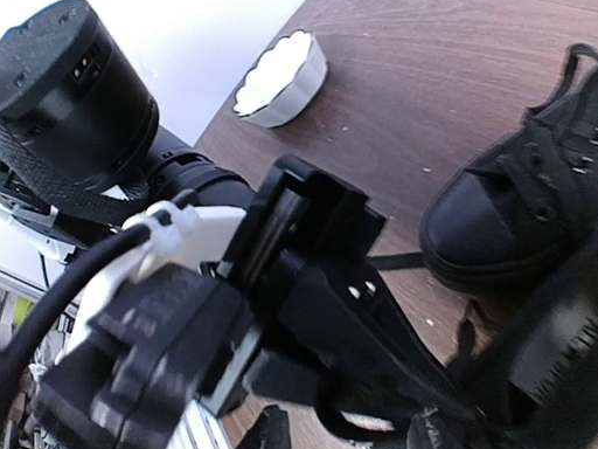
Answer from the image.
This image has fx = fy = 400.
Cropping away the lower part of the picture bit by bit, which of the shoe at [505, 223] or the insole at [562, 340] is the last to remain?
the shoe
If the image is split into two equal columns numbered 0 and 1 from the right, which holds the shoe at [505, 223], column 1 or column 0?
column 0
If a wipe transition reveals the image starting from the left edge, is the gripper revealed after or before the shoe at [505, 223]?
before
